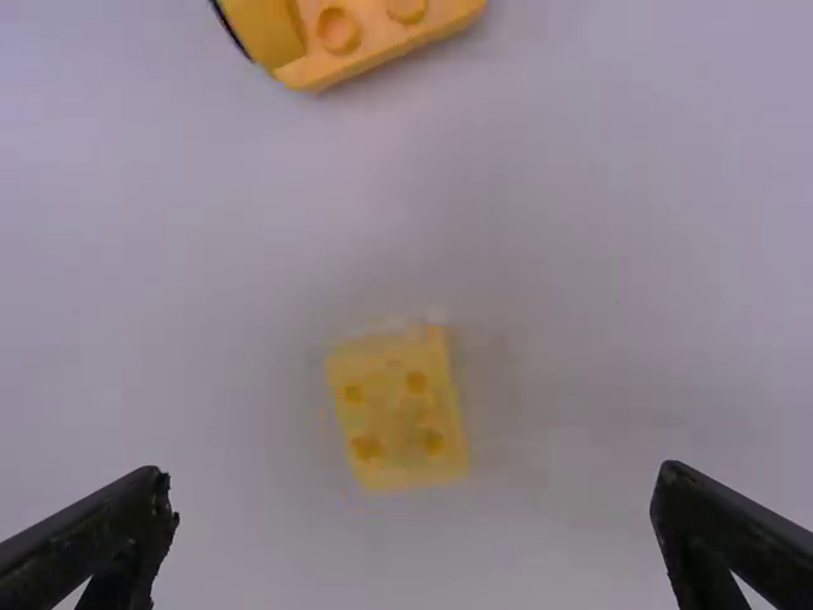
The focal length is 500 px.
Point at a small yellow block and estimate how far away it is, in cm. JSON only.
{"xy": [395, 407], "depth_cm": 13.0}
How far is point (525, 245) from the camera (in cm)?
13.6
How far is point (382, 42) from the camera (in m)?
0.107
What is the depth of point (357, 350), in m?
0.141
